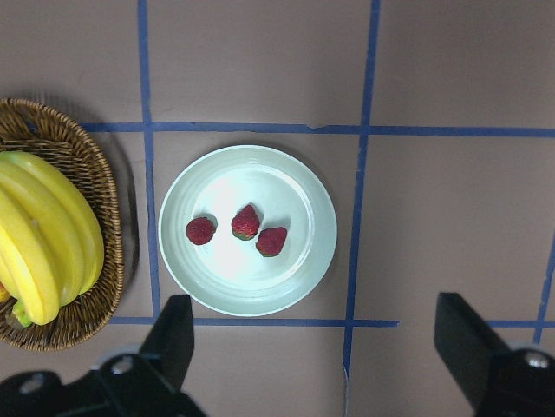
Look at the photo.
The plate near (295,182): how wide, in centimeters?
Roughly 19.7 cm.
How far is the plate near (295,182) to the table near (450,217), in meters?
About 0.186 m apart.
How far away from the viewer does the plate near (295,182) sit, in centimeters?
Depth: 44.6 cm.
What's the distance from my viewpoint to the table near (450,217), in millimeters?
470 mm from the camera.
